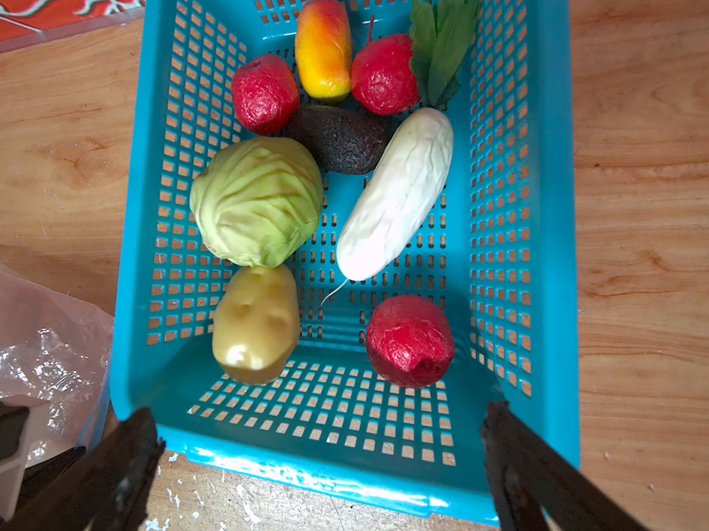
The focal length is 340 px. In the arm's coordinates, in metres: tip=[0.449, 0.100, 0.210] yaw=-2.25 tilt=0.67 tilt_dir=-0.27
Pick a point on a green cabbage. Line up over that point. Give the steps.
Green cabbage: pixel (257, 190)
Going straight down, the gripper lands at: (379, 340)
Gap right in the image ≈ -0.071 m
Gap up in the image ≈ 0.092 m
Image right, in the arm's axes = (cos(yaw), sin(yaw)) = (cos(-2.25), sin(-2.25)) = (-0.628, -0.778)
Image up, in the arm's axes = (-sin(yaw), cos(yaw)) = (0.778, -0.628)
Move = gap right × image right + gap up × image up = -0.071 × (-0.628, -0.778) + 0.092 × (0.778, -0.628) = (0.116, -0.003) m
Goal = tip + move = (0.449, 0.100) + (0.116, -0.003) = (0.565, 0.097) m
Length of the move = √(0.116² + (-0.003)²) = 0.116 m
Lined up before moving (within 0.02 m)? 0.116 ≥ 0.02, so no
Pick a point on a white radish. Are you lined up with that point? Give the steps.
White radish: pixel (406, 184)
Going straight down, the gripper lands at: (379, 340)
Gap right in the image ≈ 0.021 m
Gap up in the image ≈ 0.099 m
Image right, in the arm's axes = (cos(yaw), sin(yaw)) = (cos(-2.25), sin(-2.25)) = (-0.628, -0.778)
Image up, in the arm's axes = (-sin(yaw), cos(yaw)) = (0.778, -0.628)
Move = gap right × image right + gap up × image up = 0.021 × (-0.628, -0.778) + 0.099 × (0.778, -0.628) = (0.064, -0.079) m
Goal = tip + move = (0.449, 0.100) + (0.064, -0.079) = (0.513, 0.021) m
Length of the move = √(0.064² + (-0.079)²) = 0.102 m
Lined up (within 0.02 m)? 0.102 ≥ 0.02, so no
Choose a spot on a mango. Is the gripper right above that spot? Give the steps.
Mango: pixel (323, 37)
Going straight down, the gripper lands at: (379, 340)
Gap right in the image ≈ -0.037 m
Gap up in the image ≈ 0.218 m
Image right, in the arm's axes = (cos(yaw), sin(yaw)) = (cos(-2.25), sin(-2.25)) = (-0.628, -0.778)
Image up, in the arm's axes = (-sin(yaw), cos(yaw)) = (0.778, -0.628)
Move = gap right × image right + gap up × image up = -0.037 × (-0.628, -0.778) + 0.218 × (0.778, -0.628) = (0.193, -0.108) m
Goal = tip + move = (0.449, 0.100) + (0.193, -0.108) = (0.642, -0.008) m
Length of the move = √(0.193² + (-0.108)²) = 0.221 m
Lined up (within 0.02 m)? 0.221 ≥ 0.02, so no
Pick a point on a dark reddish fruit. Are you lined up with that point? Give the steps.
Dark reddish fruit: pixel (263, 80)
Going straight down, the gripper lands at: (379, 340)
Gap right in the image ≈ -0.084 m
Gap up in the image ≈ 0.185 m
Image right, in the arm's axes = (cos(yaw), sin(yaw)) = (cos(-2.25), sin(-2.25)) = (-0.628, -0.778)
Image up, in the arm's axes = (-sin(yaw), cos(yaw)) = (0.778, -0.628)
Move = gap right × image right + gap up × image up = -0.084 × (-0.628, -0.778) + 0.185 × (0.778, -0.628) = (0.197, -0.051) m
Goal = tip + move = (0.449, 0.100) + (0.197, -0.051) = (0.646, 0.049) m
Length of the move = √(0.197² + (-0.051)²) = 0.203 m
Lined up (within 0.02 m)? 0.203 ≥ 0.02, so no
